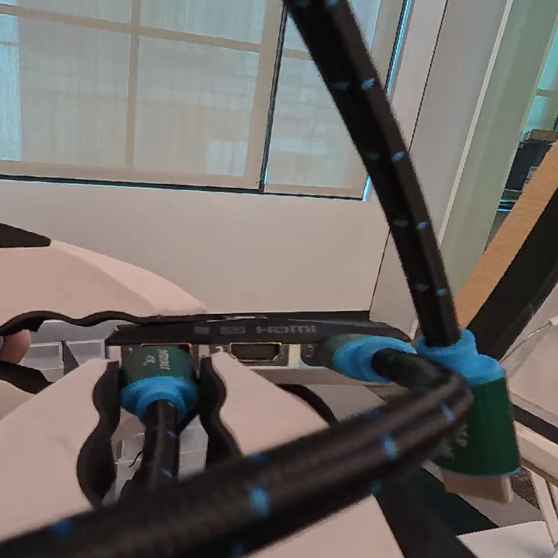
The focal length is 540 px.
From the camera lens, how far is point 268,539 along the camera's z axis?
0.052 metres

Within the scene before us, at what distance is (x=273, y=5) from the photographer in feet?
10.367

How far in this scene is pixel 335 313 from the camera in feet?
12.017

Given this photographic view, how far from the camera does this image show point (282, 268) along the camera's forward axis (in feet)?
11.447

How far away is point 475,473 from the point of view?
5.16 inches

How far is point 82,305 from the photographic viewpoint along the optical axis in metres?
0.167

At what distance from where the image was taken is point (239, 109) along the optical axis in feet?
10.464

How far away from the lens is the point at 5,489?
7.5cm
